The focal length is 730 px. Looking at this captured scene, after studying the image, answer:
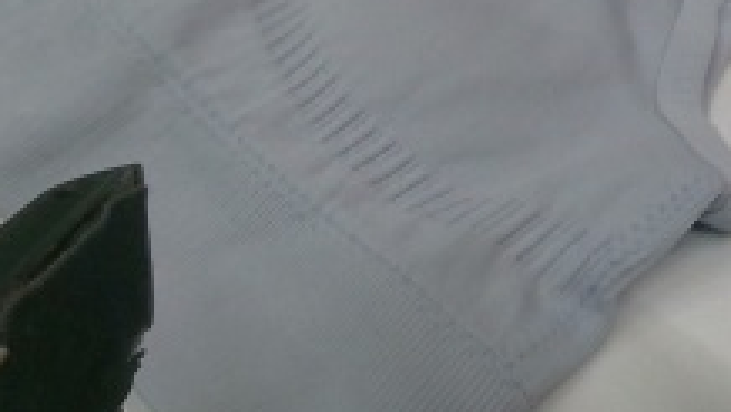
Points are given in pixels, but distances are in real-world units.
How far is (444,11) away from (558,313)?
0.372 ft

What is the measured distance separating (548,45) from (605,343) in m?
0.104

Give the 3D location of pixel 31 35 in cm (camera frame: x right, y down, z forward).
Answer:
(-11.4, -5.9, 24.7)

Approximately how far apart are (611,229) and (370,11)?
10.5 cm

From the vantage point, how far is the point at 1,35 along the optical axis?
25.1 centimetres

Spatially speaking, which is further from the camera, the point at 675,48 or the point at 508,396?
the point at 675,48

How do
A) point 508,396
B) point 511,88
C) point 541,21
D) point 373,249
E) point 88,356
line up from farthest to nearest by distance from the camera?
point 541,21
point 511,88
point 373,249
point 508,396
point 88,356

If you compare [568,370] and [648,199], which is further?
[648,199]

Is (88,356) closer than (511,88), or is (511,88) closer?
(88,356)

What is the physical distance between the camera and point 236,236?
178 millimetres

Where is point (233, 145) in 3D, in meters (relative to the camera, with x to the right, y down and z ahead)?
(-0.035, -0.016, 0.195)

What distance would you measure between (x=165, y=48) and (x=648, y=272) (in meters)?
0.151

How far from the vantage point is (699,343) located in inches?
6.41

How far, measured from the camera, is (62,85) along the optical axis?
0.221 metres

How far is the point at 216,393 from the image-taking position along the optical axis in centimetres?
15.3

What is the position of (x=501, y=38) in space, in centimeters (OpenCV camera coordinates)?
(4.3, -5.3, 22.6)

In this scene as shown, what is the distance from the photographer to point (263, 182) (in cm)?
18.8

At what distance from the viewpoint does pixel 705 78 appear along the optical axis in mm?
222

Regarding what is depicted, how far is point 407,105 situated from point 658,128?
71mm

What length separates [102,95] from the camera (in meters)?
0.213

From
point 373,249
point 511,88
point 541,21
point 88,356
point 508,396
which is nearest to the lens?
point 88,356

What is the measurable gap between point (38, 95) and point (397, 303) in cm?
13.3

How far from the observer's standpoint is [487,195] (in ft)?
0.610
